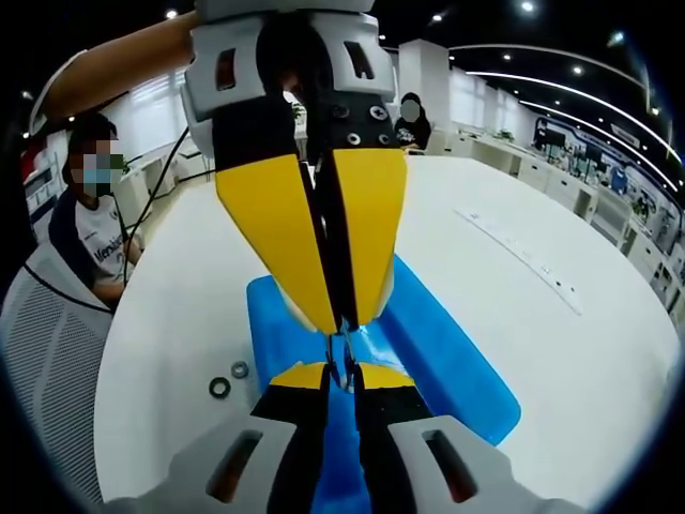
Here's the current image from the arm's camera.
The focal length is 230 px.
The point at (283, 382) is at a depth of 3.1in.
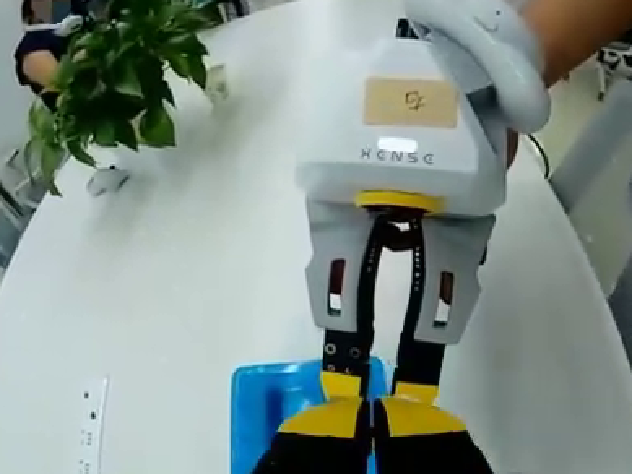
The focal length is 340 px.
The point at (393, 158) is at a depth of 3.3in.
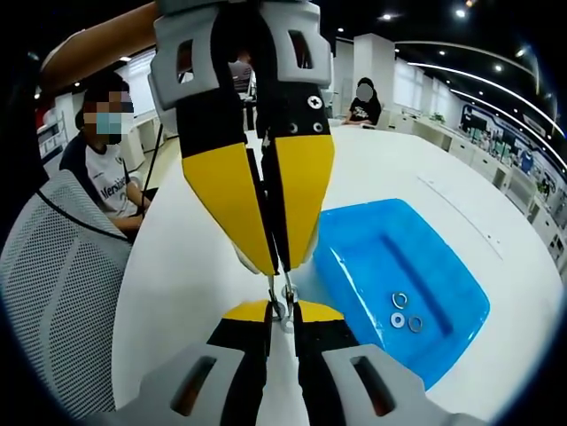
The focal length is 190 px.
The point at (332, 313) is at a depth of 3.3in.
